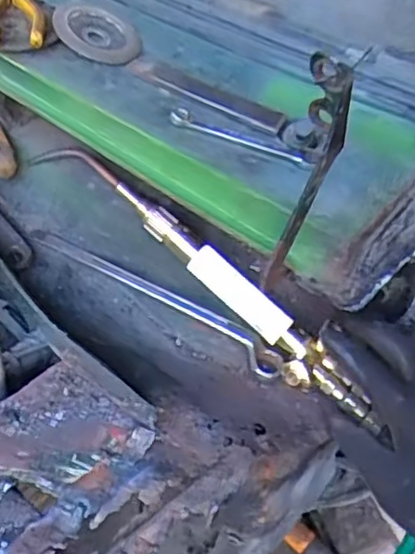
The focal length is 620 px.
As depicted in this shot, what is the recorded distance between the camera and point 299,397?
529 mm

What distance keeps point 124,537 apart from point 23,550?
2.25 inches

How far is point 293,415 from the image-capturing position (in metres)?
0.515

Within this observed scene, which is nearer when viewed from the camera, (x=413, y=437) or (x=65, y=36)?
(x=413, y=437)

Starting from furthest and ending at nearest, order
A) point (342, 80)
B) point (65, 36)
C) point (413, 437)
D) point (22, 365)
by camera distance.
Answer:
point (65, 36) → point (22, 365) → point (413, 437) → point (342, 80)

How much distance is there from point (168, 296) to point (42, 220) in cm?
13.7

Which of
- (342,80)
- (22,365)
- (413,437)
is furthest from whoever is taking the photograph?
(22,365)

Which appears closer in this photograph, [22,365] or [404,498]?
[404,498]

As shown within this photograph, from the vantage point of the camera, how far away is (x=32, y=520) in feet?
1.157

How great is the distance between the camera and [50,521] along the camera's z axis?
34.8 centimetres

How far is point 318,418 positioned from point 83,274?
229mm

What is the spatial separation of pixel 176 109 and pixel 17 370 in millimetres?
250

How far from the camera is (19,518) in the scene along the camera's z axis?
0.352m

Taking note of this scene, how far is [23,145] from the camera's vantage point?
588mm

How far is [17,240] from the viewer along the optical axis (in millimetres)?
507

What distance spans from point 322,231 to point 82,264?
0.203 metres

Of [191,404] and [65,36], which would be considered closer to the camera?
[191,404]

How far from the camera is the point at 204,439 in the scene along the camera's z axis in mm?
425

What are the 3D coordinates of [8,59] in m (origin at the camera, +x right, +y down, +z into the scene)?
(-0.171, -0.188, 0.525)

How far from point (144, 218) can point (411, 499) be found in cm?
31.2

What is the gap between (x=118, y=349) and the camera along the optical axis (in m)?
0.469

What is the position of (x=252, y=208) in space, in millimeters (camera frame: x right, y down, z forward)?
(34, -53, 491)

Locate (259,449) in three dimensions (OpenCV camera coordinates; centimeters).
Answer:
(3.5, 11.8, 43.5)
